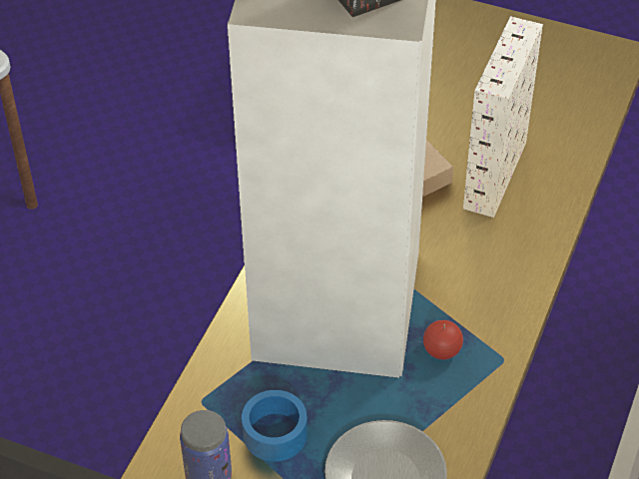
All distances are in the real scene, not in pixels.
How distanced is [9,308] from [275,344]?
1.22 meters

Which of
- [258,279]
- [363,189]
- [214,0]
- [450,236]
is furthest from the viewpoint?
[214,0]

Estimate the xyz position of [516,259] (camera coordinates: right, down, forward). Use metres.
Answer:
(0.334, 0.035, 2.466)

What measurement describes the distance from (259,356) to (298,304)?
6.21 inches

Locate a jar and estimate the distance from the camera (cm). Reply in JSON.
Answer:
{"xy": [205, 446], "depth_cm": 207.5}

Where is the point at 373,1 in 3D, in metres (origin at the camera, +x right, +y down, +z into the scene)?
(0.068, -0.296, 1.811)

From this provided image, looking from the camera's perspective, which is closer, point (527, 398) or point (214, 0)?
point (527, 398)

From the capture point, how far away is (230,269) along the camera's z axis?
3405 mm

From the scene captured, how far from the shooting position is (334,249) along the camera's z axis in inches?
82.55

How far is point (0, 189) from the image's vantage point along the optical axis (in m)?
3.58

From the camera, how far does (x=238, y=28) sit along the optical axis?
71.21 inches

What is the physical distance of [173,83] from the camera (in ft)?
12.57

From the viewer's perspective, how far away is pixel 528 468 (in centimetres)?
304.0

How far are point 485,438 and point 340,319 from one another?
288 mm

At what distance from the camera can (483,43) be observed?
2.83 m

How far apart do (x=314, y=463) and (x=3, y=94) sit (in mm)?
1425

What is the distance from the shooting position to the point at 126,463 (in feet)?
10.02
